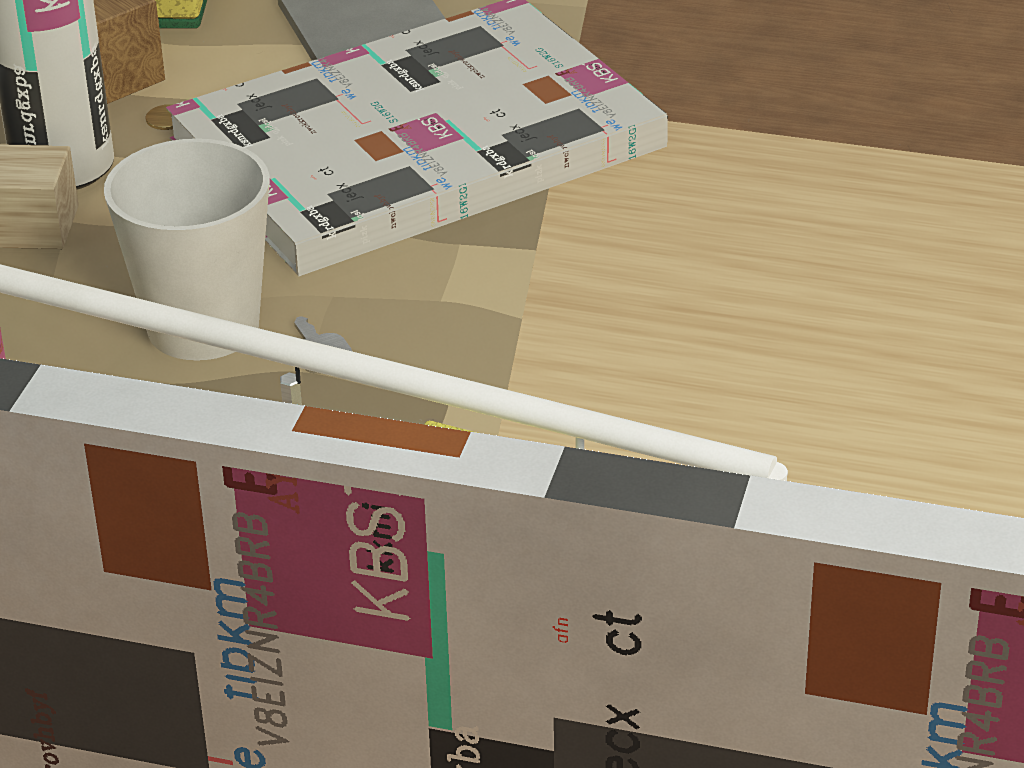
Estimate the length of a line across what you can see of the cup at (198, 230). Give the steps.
Real span ≈ 6.8 cm
Edges: (113, 224), (264, 235)
Span in pixels = √((264 − 113)² + (235 − 224)²) = 151 px
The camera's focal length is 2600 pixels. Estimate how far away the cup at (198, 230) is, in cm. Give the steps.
Depth = focal length × real span / span in pixels = 2600 × 6.8 / 151 = 117.1 cm
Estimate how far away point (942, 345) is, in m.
1.206
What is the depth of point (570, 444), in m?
1.154
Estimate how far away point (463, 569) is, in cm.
64.5
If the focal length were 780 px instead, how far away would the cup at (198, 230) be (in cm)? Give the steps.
Depth = focal length × real span / span in pixels = 780 × 6.8 / 151 = 35.1 cm
